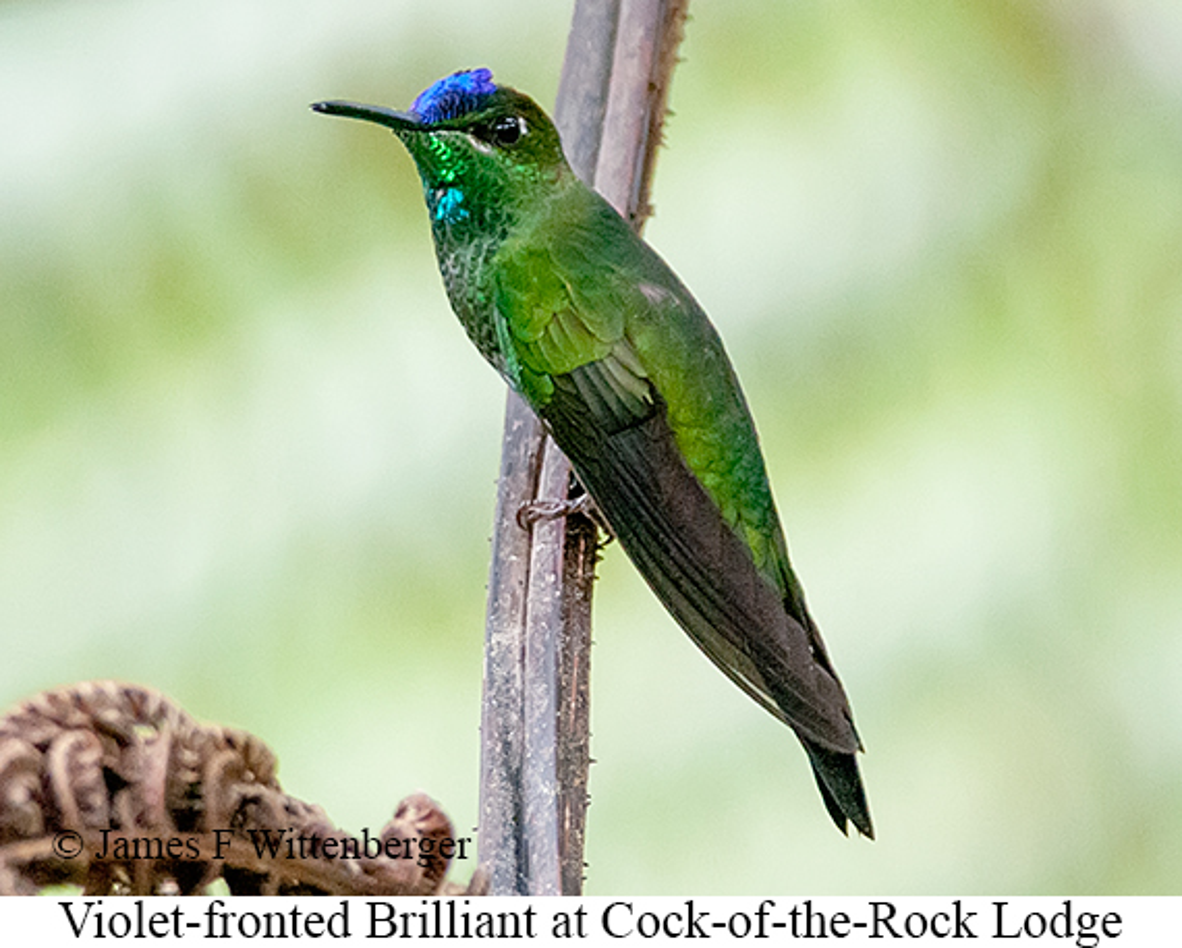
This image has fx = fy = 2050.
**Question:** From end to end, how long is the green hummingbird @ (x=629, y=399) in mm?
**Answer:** Best guess, 113 mm.

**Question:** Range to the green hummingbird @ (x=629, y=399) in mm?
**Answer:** 267 mm from the camera.

